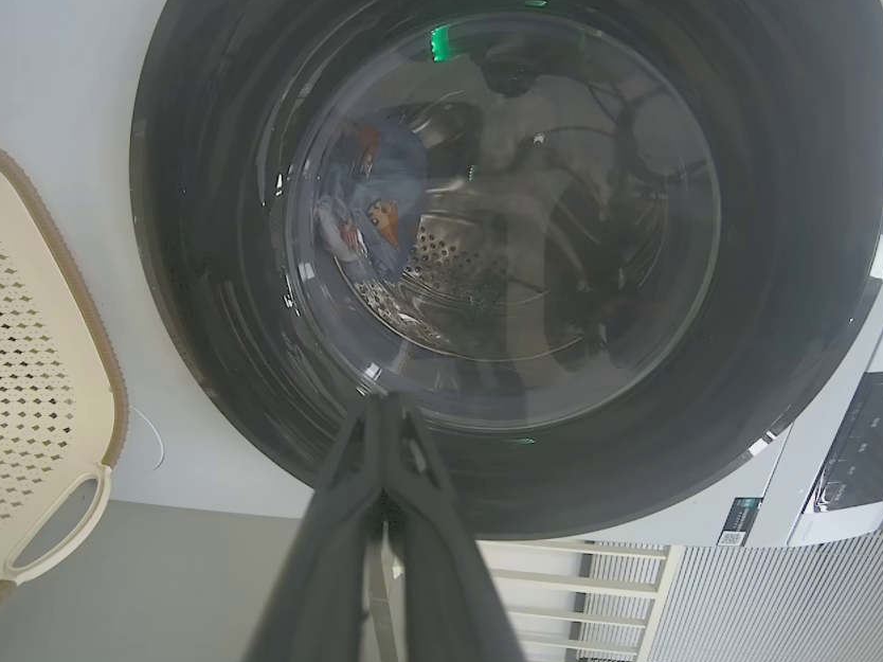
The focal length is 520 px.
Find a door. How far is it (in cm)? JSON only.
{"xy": [198, 262], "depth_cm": 34.2}
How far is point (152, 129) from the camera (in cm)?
30.5
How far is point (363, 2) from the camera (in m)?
0.276
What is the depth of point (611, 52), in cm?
29.4
